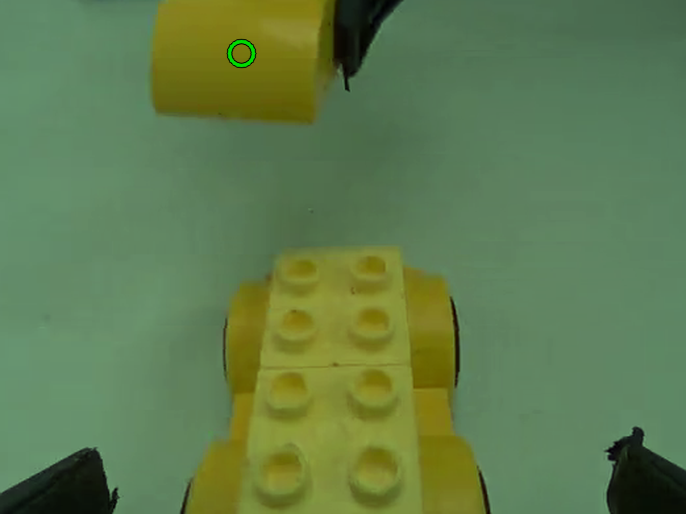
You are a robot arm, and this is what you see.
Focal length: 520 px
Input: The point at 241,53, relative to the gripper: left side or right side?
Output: left
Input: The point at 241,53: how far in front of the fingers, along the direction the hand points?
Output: 0.034 metres
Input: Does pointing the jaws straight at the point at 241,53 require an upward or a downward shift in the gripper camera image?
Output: up
